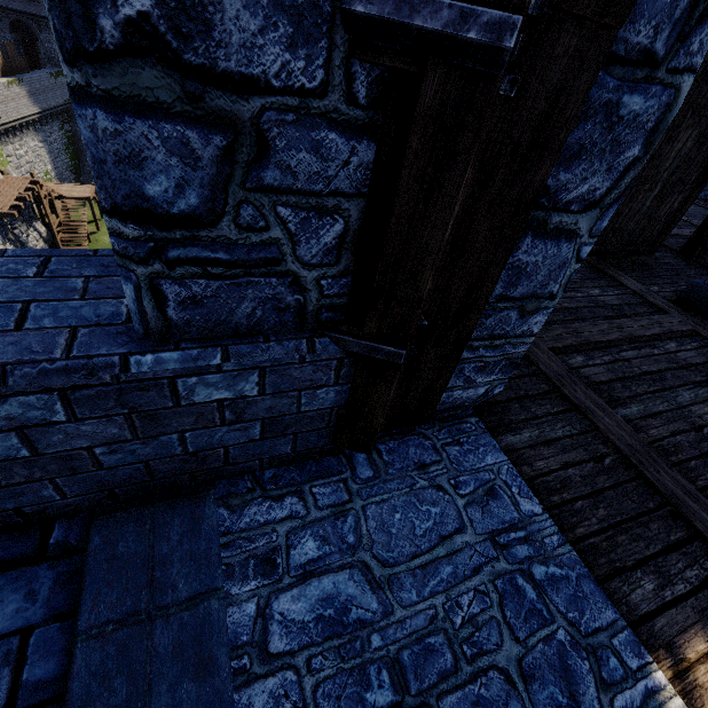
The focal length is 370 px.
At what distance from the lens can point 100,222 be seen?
3583cm

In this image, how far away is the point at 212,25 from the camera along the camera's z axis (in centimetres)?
97

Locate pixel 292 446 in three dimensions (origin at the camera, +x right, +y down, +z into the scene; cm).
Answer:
(-37, 55, 219)

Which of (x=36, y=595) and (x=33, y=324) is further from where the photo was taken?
(x=36, y=595)

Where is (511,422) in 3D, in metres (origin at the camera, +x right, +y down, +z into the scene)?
(1.30, 0.56, 3.00)

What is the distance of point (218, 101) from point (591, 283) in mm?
5889

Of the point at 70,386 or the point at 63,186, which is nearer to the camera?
the point at 70,386

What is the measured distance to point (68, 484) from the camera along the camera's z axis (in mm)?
1764

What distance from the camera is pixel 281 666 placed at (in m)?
1.59

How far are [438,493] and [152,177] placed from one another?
2.21m

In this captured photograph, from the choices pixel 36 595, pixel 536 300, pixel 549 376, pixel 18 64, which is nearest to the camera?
pixel 36 595

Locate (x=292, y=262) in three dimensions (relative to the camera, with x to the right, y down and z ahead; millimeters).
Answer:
(-250, -370, 1499)

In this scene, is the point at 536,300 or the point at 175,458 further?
the point at 536,300

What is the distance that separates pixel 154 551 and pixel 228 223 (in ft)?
5.36

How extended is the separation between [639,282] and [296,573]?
21.8 ft

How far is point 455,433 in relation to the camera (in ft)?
9.01

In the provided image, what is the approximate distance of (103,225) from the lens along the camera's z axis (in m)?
35.6

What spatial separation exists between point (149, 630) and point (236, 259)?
1643mm

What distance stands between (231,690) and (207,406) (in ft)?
3.85

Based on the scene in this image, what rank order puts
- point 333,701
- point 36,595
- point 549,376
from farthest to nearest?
point 549,376, point 36,595, point 333,701

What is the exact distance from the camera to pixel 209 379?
5.34 ft

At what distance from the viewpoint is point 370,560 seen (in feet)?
6.47

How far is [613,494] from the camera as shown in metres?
2.62
